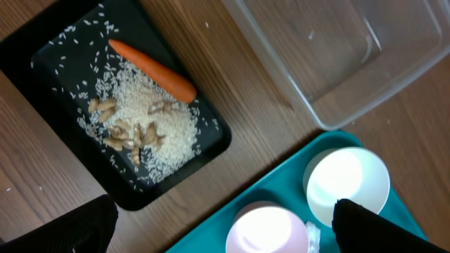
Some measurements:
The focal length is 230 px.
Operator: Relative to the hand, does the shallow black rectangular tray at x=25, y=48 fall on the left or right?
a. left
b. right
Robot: a. left
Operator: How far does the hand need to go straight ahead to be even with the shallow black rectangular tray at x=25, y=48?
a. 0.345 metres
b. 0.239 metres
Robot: b. 0.239 metres
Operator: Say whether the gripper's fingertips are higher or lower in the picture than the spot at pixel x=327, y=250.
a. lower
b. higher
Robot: b. higher
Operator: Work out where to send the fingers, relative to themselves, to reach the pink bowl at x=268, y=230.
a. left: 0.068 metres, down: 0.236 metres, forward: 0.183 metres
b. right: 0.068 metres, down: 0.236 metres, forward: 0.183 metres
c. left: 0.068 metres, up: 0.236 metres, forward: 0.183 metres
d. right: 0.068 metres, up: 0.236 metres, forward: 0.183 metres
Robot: b. right: 0.068 metres, down: 0.236 metres, forward: 0.183 metres
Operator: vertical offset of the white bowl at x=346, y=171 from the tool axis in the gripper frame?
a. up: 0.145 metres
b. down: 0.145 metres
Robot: b. down: 0.145 metres
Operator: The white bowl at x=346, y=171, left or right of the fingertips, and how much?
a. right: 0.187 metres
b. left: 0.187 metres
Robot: a. right: 0.187 metres
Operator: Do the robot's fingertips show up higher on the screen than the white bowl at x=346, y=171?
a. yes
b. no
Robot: b. no
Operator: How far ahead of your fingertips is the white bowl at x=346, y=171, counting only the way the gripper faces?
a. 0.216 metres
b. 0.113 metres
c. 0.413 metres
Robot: a. 0.216 metres
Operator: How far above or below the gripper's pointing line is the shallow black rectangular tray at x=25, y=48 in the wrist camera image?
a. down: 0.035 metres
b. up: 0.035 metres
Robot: b. up: 0.035 metres
